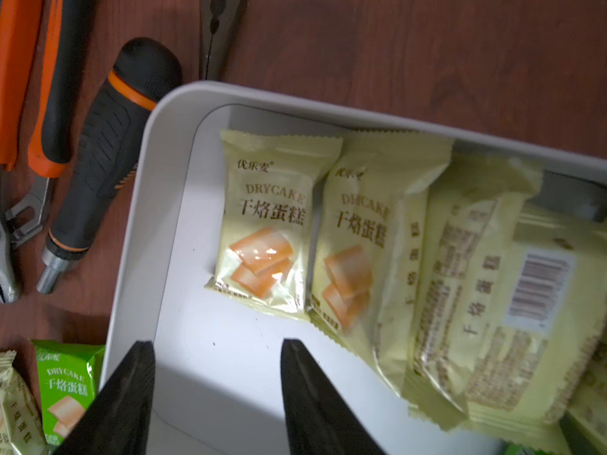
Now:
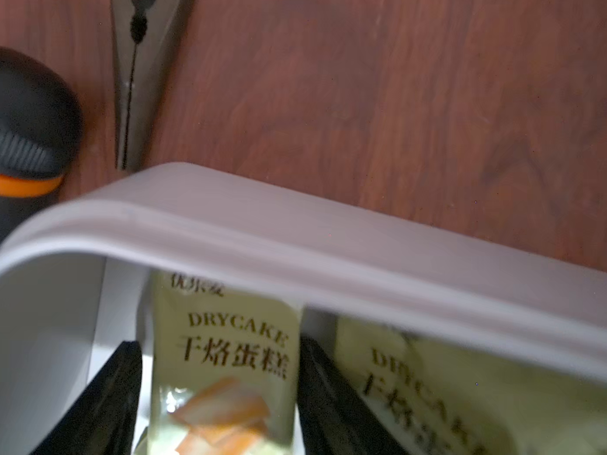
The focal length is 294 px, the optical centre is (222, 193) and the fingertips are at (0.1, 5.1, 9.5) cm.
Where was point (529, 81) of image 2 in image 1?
[458, 40]
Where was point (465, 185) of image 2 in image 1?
[419, 109]
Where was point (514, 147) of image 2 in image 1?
[451, 82]
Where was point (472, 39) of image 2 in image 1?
[416, 16]
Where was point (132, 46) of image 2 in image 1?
[210, 35]
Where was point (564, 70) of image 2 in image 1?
[481, 32]
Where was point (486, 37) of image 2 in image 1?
[425, 15]
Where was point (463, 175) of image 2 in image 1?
[417, 102]
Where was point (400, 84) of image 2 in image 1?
[371, 47]
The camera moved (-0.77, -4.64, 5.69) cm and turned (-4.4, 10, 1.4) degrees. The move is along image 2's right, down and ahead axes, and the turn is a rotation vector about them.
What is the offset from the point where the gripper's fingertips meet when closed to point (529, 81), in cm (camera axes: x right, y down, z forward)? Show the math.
In image 1: (458, 40)
Lens distortion: small
Corrected for the turn = (458, 40) rotated by (4.4, -10, -1.4) degrees = (387, 25)
Shift in x = 387 − 529 = -142 px
Pixels from centre = 387 − 222 = 165 px
Depth = (focal length × move right − pixels from centre × move ahead) ÷ shift = (294 × (-0.77) − 165 × 5.69) ÷ (-142) = (-226.38 − 938.85) ÷ (-142) = -1165.23 ÷ (-142) = 8.2 cm
Right of the camera ≈ 8.6 cm
Down from the camera ≈ -2.9 cm
From the fingertips = (right, down, depth) − fingertips = (8.6, -2.9, 8.2) − (0.1, 5.1, 9.5) = (8.5, -8.0, -1.3) cm
Between the fingers? no
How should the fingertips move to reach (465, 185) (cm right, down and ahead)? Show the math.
In image 1: (419, 109)
Lens distortion: small
Corrected for the turn = (419, 109) rotated by (4.4, -10, -1.4) degrees = (353, 89)
Shift in x = 353 − 465 = -112 px
Pixels from centre = 353 − 222 = 131 px
Depth = (focal length × move right − pixels from centre × move ahead) ÷ shift = (294 × (-0.77) − 131 × 5.69) ÷ (-112) = (-226.38 − 745.39) ÷ (-112) = -971.77 ÷ (-112) = 8.7 cm
Right of the camera = (x − centre x) × depth ÷ focal length = (465 − 222) × 8.7 ÷ 294 = 7.2 cm
Down from the camera = (y − centre y) × depth ÷ focal length = (185 − 193) × 8.7 ÷ 294 = -0.2 cm
From the fingertips = (right, down, depth) − fingertips = (7.2, -0.2, 8.7) − (0.1, 5.1, 9.5) = (7.1, -5.3, -0.8) cm
Between the fingers? no
